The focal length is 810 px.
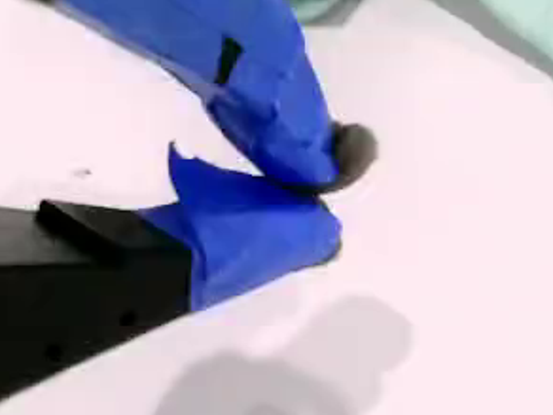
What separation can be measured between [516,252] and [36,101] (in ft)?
0.487

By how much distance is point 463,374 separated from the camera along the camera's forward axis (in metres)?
0.152

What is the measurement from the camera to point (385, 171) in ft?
0.596

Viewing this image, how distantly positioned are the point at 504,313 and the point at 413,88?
2.58 inches

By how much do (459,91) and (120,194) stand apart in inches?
3.52

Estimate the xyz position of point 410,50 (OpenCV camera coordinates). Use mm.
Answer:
(32, -41, 194)

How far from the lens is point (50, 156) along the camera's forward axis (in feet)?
0.760

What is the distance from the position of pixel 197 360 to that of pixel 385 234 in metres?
0.051

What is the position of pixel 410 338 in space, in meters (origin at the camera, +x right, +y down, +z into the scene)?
(0.027, 0.029, 0.160)

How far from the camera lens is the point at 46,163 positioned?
0.231m

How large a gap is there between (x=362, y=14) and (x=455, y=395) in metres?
0.109

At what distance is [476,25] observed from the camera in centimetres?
18.9

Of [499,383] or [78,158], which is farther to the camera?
[78,158]

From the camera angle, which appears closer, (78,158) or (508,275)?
(508,275)

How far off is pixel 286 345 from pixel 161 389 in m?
0.031

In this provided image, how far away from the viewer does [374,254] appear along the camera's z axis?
17.2 cm

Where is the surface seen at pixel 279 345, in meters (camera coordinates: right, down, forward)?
(0.001, 0.032, 0.173)

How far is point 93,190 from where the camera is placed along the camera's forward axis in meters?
0.219

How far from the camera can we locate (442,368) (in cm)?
15.4

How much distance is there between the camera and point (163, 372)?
184 millimetres
